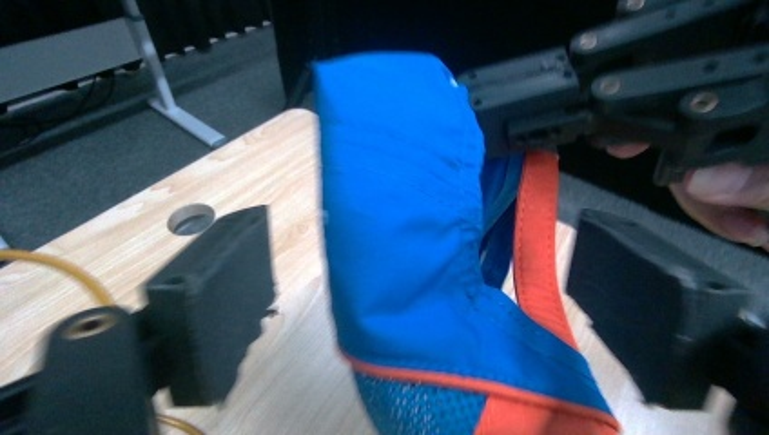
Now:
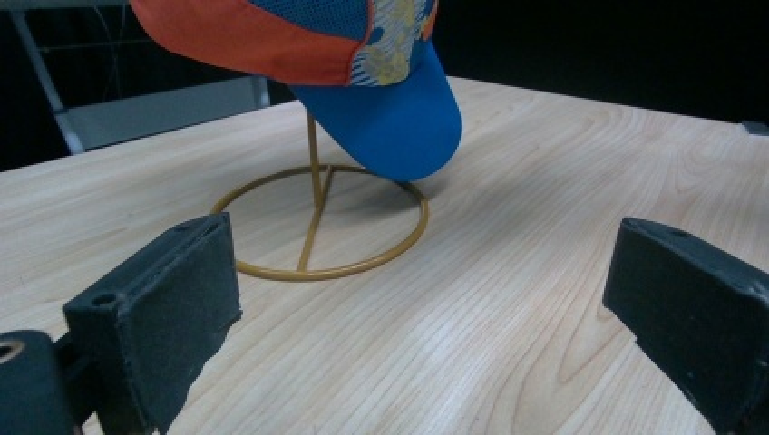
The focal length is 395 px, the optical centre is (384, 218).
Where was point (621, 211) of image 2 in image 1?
out of view
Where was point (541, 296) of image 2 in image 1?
out of view
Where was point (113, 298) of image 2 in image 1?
on the gripper
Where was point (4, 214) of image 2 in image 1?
out of view
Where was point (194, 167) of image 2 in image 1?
out of view
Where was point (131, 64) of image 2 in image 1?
out of view
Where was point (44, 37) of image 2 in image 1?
out of view
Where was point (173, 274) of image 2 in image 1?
on the gripper
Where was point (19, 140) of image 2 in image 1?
out of view
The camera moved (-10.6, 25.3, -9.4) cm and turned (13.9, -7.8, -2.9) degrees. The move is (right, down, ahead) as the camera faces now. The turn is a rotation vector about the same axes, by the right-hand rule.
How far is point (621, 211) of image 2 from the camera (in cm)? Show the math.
Match in image 1: out of view, so can't triangulate
Depth by eye: about 29.1 cm
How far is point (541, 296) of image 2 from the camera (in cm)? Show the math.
Match in image 1: out of view, so can't triangulate
Depth by eye: about 21.4 cm
